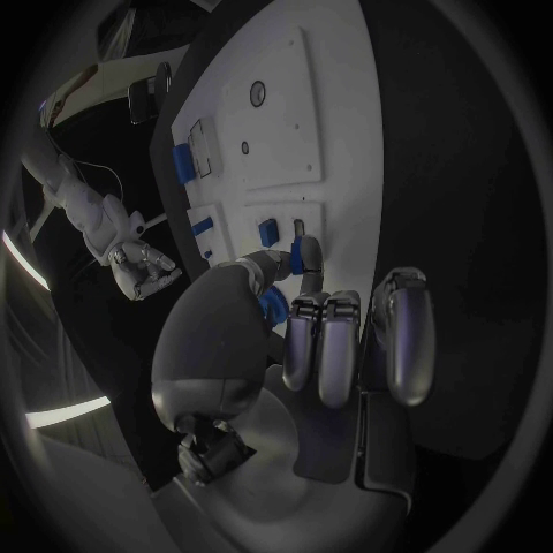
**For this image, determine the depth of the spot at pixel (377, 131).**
8.5 cm

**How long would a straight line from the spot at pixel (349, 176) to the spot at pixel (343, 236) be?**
4.6 cm

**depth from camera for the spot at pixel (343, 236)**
14.2 cm

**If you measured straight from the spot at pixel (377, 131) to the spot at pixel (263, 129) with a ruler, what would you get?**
10.7 cm

